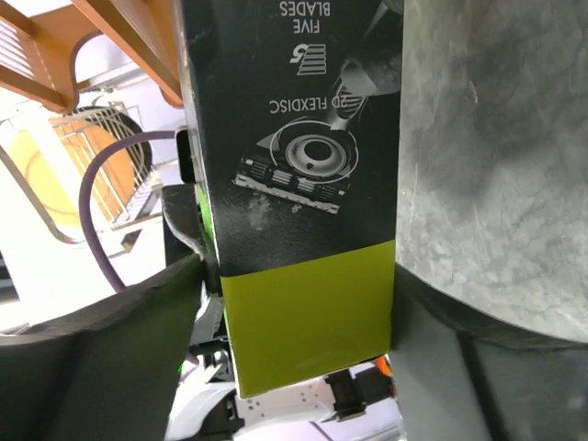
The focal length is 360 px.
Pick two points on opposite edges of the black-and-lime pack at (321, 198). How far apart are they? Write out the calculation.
Actual size ≈ 5.2 cm
Endpoints: (207, 198), (395, 198)
Size in the image = 395 - 207 = 188 px
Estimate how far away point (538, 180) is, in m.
0.129
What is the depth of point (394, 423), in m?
0.968
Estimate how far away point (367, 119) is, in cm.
9.4
